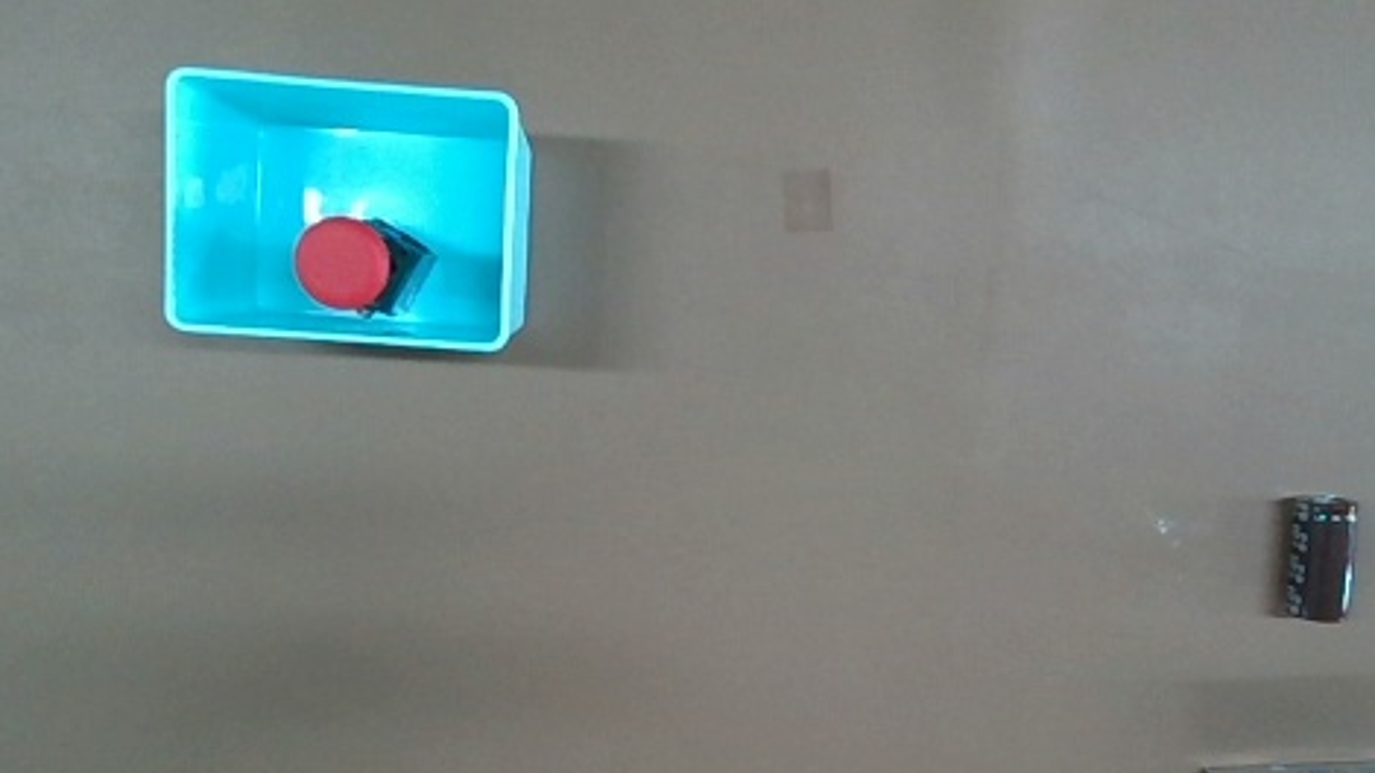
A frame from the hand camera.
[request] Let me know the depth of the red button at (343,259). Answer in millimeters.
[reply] 473 millimeters
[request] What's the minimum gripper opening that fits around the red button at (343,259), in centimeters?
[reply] 3.9 centimeters
